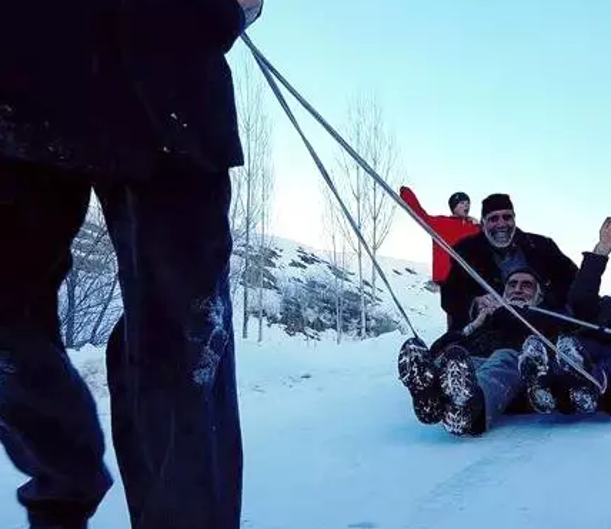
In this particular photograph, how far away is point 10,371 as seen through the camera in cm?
98

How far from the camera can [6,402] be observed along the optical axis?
0.97 m

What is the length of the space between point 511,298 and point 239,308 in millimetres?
17780

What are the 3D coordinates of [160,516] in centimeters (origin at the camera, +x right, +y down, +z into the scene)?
(-20, 34, 94)

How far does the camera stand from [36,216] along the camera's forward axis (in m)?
1.00

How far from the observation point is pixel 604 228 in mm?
2931

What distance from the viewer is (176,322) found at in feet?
3.22

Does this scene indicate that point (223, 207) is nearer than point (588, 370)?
Yes

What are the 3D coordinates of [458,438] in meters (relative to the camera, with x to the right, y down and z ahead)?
(0.54, 0.61, 2.42)

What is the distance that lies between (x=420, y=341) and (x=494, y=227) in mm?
1091

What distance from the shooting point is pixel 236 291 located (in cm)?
1758

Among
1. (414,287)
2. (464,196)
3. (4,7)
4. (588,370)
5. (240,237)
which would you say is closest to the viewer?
(4,7)

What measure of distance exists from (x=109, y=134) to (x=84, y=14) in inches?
6.3

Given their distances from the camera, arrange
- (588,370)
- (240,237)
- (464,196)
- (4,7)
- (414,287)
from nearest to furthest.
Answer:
(4,7)
(588,370)
(464,196)
(240,237)
(414,287)

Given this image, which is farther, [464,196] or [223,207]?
[464,196]

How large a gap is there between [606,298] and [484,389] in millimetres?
1157

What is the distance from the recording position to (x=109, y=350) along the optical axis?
1128 mm

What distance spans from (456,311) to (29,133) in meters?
2.80

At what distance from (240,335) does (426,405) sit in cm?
1250

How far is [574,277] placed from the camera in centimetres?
327

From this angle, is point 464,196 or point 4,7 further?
point 464,196

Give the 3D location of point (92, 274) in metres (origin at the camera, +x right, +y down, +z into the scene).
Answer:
(-3.37, 0.16, 11.02)

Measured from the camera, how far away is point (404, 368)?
251 centimetres
